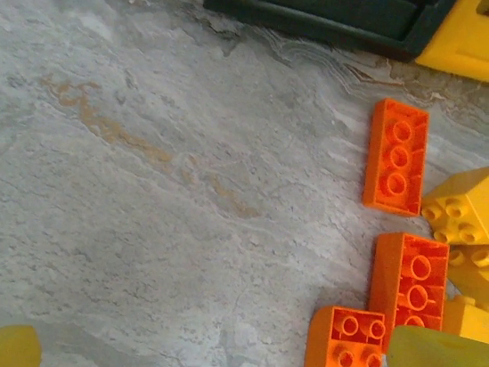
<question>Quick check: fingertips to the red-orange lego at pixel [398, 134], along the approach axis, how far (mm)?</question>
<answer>About 139 mm.</answer>
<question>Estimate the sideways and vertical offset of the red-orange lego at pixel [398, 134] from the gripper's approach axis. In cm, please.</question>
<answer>Right by 11.0 cm and up by 2.6 cm.</answer>
